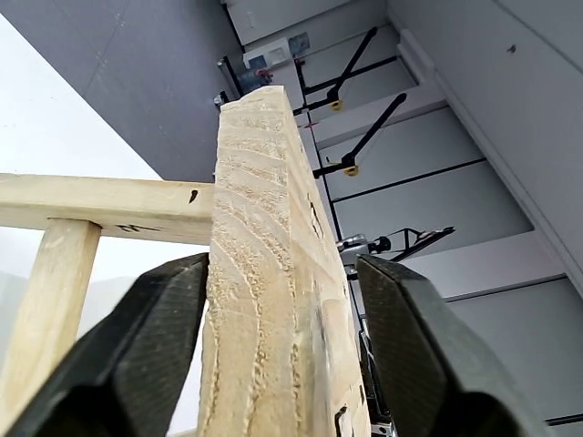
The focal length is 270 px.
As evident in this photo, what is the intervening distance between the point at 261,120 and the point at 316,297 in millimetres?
77

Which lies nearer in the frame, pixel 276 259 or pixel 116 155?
pixel 276 259

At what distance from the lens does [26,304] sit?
0.116 m

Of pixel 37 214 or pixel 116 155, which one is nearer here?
pixel 37 214

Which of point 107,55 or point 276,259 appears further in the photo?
point 107,55

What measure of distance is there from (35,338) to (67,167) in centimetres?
22.6

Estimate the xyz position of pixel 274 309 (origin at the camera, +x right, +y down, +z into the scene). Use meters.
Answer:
(-0.005, 0.020, 0.077)

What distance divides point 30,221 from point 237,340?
0.135 m

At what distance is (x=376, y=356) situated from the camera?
3.28 inches

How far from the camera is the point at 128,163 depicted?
350 millimetres

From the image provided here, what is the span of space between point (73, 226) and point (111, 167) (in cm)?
23.3

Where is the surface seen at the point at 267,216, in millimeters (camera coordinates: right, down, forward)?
(-8, -7, 92)

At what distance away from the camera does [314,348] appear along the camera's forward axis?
76 mm

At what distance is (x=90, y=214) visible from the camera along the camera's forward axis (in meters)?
0.122

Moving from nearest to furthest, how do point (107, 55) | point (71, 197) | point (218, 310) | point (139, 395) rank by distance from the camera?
point (139, 395) → point (218, 310) → point (71, 197) → point (107, 55)

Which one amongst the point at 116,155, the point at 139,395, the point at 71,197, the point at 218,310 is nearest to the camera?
the point at 139,395

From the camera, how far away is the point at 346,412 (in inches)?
4.04

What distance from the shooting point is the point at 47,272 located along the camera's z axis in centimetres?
12.3

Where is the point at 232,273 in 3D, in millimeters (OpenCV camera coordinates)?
(-18, 11, 83)

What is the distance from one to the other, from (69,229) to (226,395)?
0.114 m

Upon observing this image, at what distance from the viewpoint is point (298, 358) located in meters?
0.071

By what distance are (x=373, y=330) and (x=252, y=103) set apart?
0.106 metres

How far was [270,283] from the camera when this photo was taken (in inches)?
3.17
